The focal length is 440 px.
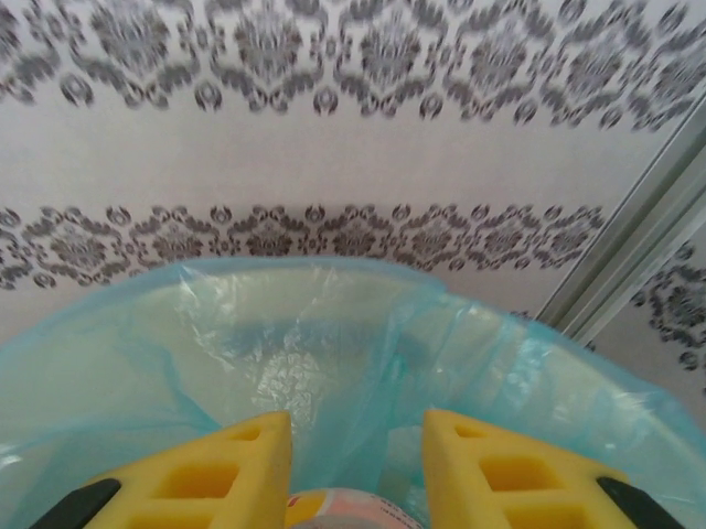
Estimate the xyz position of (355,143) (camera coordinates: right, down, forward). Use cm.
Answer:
(0.1, -7.3, 25.2)

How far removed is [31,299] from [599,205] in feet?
1.366

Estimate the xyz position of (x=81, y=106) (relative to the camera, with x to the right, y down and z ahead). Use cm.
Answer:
(-13.3, -7.9, 20.9)

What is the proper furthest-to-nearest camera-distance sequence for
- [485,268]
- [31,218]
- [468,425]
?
[485,268], [31,218], [468,425]

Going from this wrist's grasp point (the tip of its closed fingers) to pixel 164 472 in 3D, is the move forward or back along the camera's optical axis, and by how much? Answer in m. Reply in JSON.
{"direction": "back", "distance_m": 0.028}

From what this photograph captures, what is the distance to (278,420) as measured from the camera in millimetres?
83

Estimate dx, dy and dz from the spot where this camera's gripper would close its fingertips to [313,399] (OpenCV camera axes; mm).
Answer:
(-17, 20, 92)

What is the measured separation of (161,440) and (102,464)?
0.020 m

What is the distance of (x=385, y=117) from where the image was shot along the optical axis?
243mm

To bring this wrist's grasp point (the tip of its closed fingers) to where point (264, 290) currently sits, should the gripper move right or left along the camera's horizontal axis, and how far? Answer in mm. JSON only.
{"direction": "left", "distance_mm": 33}

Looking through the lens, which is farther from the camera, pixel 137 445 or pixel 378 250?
pixel 378 250

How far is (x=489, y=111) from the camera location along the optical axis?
25.1 centimetres

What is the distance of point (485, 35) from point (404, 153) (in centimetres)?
7.6

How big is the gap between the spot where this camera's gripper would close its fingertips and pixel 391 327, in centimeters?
8.0

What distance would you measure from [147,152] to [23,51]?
0.064 meters

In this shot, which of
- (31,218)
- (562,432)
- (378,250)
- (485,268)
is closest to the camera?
(562,432)

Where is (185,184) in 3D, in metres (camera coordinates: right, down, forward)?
(-0.098, -0.049, 0.253)

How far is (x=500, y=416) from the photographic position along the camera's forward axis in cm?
16.4

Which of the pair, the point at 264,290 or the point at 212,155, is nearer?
the point at 264,290

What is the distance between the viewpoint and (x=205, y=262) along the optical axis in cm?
15.6

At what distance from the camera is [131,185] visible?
9.70 inches

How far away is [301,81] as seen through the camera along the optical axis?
0.220 meters

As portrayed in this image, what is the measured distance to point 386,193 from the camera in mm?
284

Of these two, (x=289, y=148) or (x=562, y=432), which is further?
(x=289, y=148)

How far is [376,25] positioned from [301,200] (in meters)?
0.110

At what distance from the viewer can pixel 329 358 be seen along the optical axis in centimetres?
17.8
